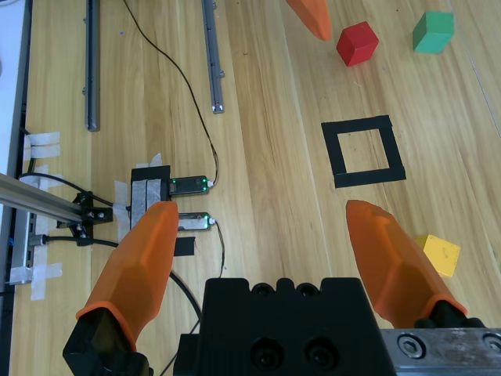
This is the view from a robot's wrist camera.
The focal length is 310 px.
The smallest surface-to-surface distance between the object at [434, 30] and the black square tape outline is 12.2 cm.
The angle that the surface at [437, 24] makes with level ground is 1 deg.
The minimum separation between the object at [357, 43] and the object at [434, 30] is 7.2 cm.
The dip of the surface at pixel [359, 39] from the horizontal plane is 2 deg.
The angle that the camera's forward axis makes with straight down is 16 deg.
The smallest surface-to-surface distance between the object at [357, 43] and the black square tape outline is 8.4 cm.
